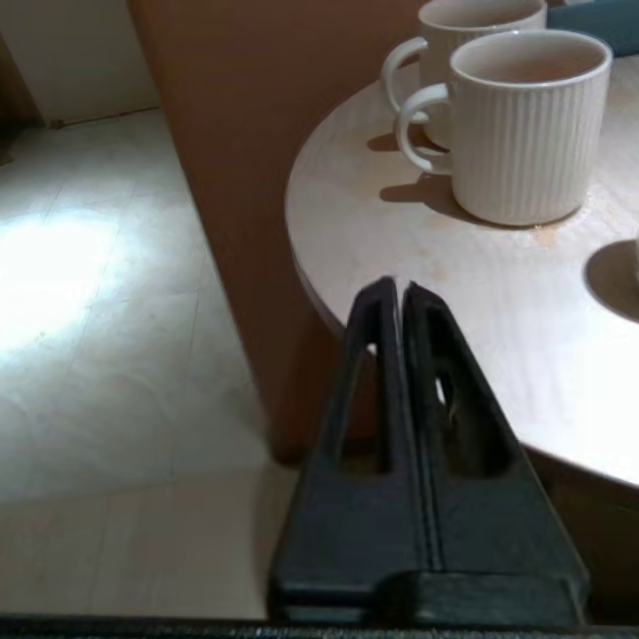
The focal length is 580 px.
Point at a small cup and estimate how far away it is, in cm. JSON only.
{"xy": [526, 91], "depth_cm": 32.1}
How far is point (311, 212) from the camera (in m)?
0.425
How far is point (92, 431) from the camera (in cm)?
125.8
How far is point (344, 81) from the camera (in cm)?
68.3
